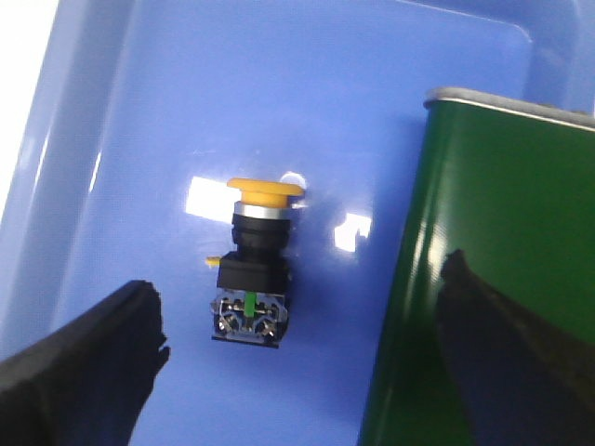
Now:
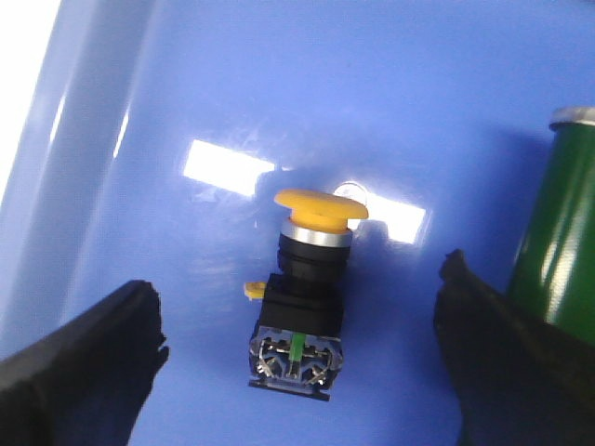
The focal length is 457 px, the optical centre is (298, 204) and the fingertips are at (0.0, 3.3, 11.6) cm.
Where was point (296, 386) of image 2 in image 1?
[250, 338]
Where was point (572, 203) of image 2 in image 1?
[439, 164]
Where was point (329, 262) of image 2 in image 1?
[272, 231]
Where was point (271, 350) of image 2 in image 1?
[230, 309]
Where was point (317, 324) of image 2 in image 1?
[265, 284]
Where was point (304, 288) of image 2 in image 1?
[252, 254]
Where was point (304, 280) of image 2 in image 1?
[252, 247]
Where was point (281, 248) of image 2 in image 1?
[234, 225]
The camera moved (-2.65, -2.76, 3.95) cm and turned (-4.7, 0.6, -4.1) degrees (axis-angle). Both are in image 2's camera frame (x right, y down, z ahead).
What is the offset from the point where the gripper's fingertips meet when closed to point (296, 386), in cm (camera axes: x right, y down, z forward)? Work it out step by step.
Same point in image 1: (250, 338)
Lens distortion: small
Without the rotation = (250, 338) rotated by (4.7, -0.6, 4.1) degrees = (238, 294)
Disparity in y = 294 − 386 = -92 px
Pixels from centre = 294 − 204 = 90 px
Depth = (focal length × move down − pixels from centre × move ahead) / disparity = (457 × (-2.76) − 90 × 3.95) / (-92) = (-1261.32 − 355.5) / (-92) = -1616.82 / (-92) = 17.6 cm
Right of the camera = (x − centre x) × depth / focal length = (296 − 298) × 17.6 / 457 = -0.1 cm
Down from the camera = (y − centre y) × depth / focal length = (386 − 204) × 17.6 / 457 = 7.0 cm
Offset = (right, down, depth) − fingertips = (-0.1, 7.0, 17.6) − (0.0, 3.3, 11.6) = (-0.1, 3.7, 6.0) cm
Between the fingers? no
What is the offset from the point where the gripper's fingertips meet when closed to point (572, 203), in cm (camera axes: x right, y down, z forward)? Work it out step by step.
Same point in image 1: (439, 164)
Lens distortion: small
Without the rotation = (439, 164) rotated by (4.7, -0.6, 4.1) degrees = (439, 136)
Disparity in x = 439 − 572 = -133 px
Pixels from centre = 439 − 298 = 141 px
Depth = (focal length × move right − pixels from centre × move ahead) / disparity = (457 × (-2.65) − 141 × 3.95) / (-133) = (-1211.05 − 556.95) / (-133) = -1768 / (-133) = 13.3 cm
Right of the camera = (x − centre x) × depth / focal length = (572 − 298) × 13.3 / 457 = 8.0 cm
Down from the camera = (y − centre y) × depth / focal length = (203 − 204) × 13.3 / 457 = 0.0 cm
Offset = (right, down, depth) − fingertips = (8.0, 0.0, 13.3) − (0.0, 3.3, 11.6) = (8.0, -3.3, 1.7) cm
Between the fingers? no
